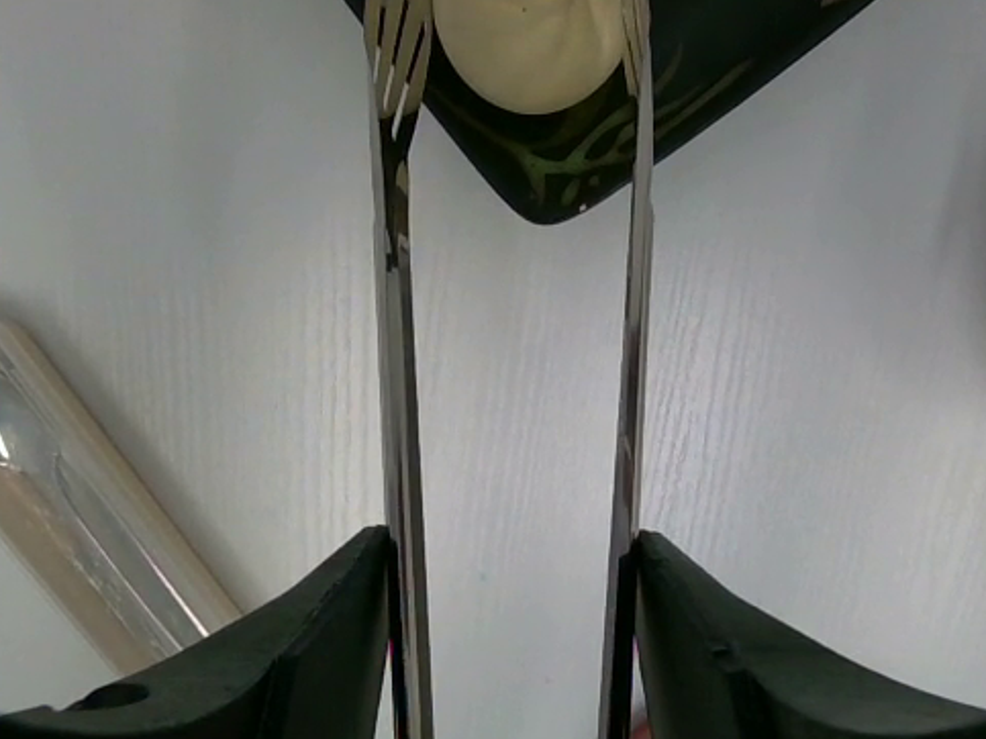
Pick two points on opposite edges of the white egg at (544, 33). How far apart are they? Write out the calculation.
True span: about 5.2 cm
Edge pixels: (439, 33), (621, 33)
Apparent span = 621 - 439 = 182 px
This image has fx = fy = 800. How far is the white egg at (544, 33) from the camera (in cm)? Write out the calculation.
Distance = focal length * true span / apparent span = 800 * 5.2 / 182 = 22.9 cm
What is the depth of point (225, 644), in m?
0.091
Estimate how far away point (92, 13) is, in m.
0.256
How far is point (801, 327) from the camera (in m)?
0.286
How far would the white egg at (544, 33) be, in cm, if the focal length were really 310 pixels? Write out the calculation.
Distance = focal length * true span / apparent span = 310 * 5.2 / 182 = 8.9 cm
